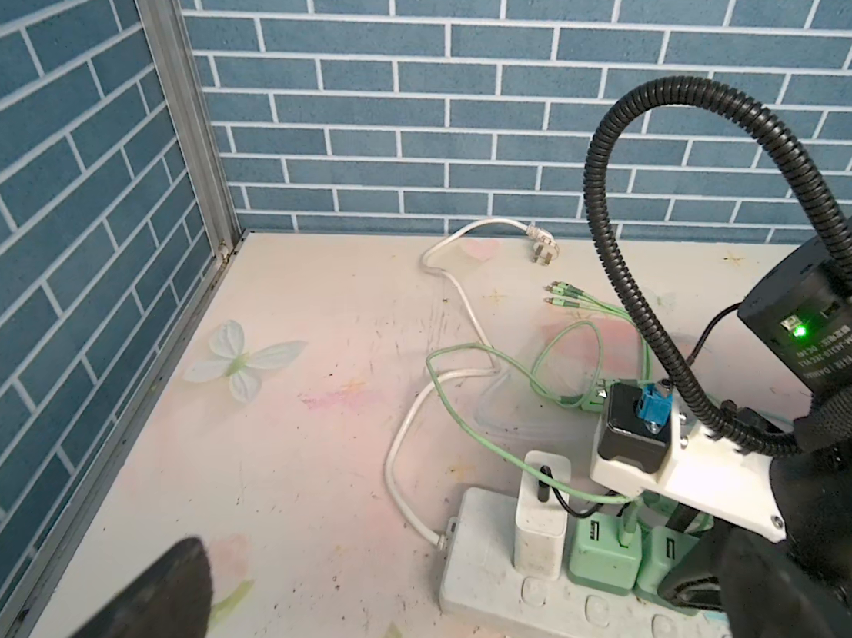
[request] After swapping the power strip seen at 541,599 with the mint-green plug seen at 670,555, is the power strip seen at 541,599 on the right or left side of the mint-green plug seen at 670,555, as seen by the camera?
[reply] Right
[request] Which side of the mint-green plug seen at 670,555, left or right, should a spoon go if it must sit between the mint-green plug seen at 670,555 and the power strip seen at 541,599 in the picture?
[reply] Left
